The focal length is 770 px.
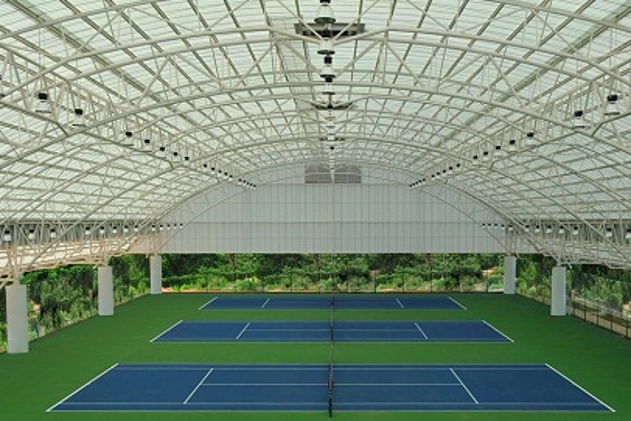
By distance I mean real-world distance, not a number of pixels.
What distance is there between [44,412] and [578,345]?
25.5 m

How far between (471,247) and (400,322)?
1882 centimetres

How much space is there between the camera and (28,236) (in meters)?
39.6

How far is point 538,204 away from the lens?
53.4 meters

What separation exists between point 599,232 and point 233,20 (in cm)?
2598

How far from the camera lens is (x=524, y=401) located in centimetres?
2669

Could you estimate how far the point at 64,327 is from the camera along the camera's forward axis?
4535cm

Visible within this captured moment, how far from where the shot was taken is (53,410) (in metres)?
25.9

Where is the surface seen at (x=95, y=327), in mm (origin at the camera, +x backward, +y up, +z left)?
(-45653, -6967, 13118)

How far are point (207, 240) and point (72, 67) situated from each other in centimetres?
3875

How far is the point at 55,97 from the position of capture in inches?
1116

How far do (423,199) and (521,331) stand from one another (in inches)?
884

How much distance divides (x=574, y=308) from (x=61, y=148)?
1302 inches

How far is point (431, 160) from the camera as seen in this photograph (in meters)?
53.8

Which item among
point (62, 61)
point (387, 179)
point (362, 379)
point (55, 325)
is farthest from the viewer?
point (387, 179)

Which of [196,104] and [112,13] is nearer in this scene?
[112,13]

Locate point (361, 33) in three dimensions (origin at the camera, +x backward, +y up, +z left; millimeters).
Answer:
(-22294, 5095, -1327)

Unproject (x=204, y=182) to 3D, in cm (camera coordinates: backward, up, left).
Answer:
(-5936, 214, 856)

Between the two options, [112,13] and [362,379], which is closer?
[112,13]

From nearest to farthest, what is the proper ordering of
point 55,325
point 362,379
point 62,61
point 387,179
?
point 62,61 < point 362,379 < point 55,325 < point 387,179

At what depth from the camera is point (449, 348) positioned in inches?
1477

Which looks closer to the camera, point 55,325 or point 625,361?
point 625,361

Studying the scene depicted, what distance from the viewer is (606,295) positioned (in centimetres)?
4416
